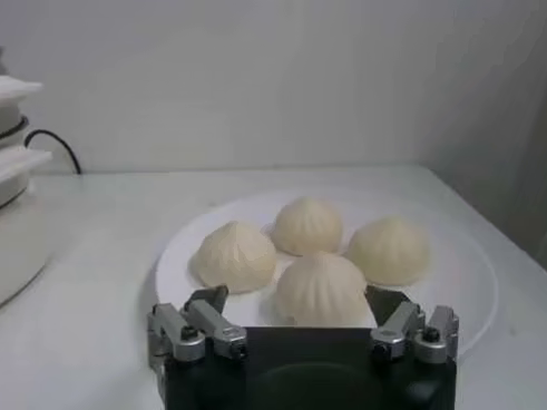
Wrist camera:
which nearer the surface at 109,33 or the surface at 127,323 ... The surface at 127,323.
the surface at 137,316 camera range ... 13.1 in.
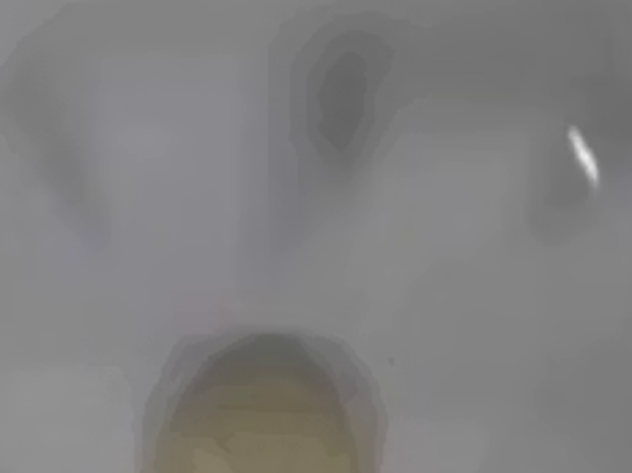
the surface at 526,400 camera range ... 13.1 in.
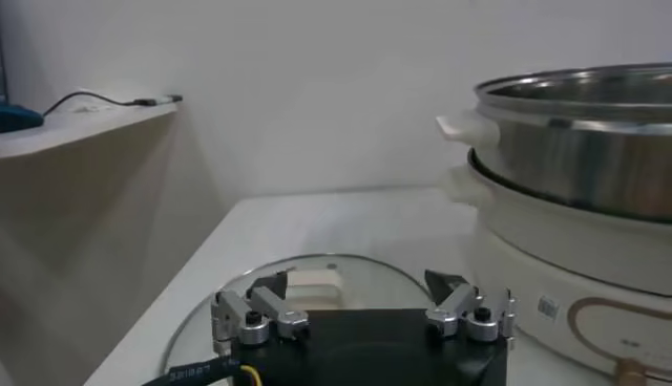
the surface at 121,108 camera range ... 23.5 in.
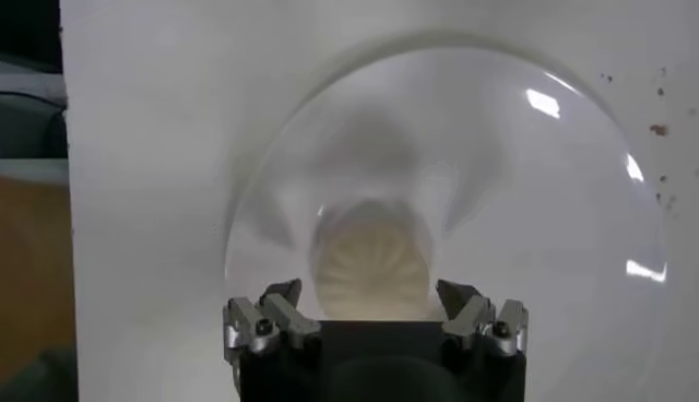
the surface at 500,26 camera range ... 10.3 in.
